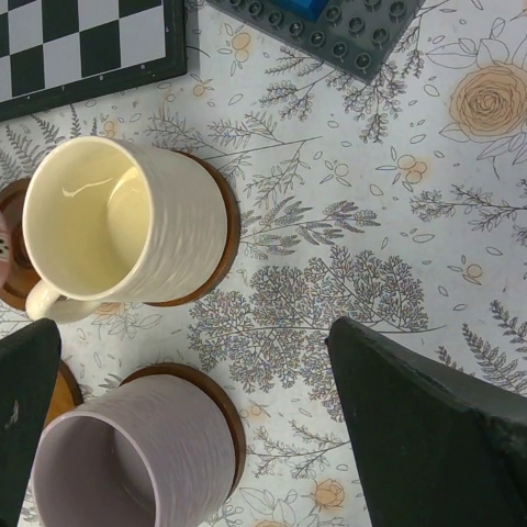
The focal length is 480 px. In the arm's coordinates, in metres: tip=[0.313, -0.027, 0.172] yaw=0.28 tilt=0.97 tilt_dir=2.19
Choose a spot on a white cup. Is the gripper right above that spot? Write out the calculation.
White cup: at (125, 216)
Where the gripper would land: (313, 300)
Error right in the image ≈ -0.124 m
Error up in the image ≈ 0.057 m
Image right, in the arm's axes = (cos(yaw), sin(yaw)) = (cos(0.28), sin(0.28)) = (0.961, 0.276)
Image up, in the arm's axes = (-sin(yaw), cos(yaw)) = (-0.276, 0.961)
Move = error right × image right + error up × image up = -0.124 × (0.961, 0.276) + 0.057 × (-0.276, 0.961) = (-0.135, 0.021) m
Goal = tip + move = (0.313, -0.027) + (-0.135, 0.021) = (0.178, -0.006) m
Distance to move = √((-0.135)² + 0.021²) = 0.137 m
Lined up (within 0.02 m)? 0.137 ≥ 0.02, so no
